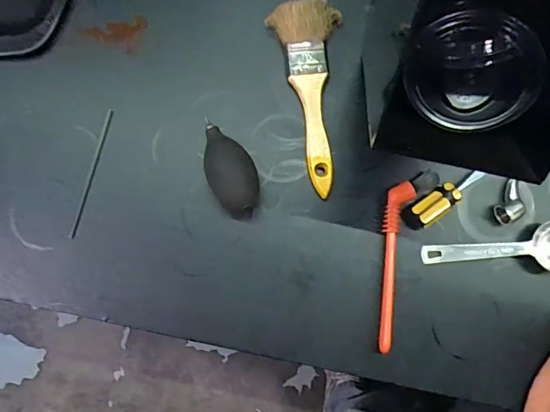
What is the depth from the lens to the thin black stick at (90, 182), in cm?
40.0
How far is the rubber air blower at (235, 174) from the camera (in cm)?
38.5
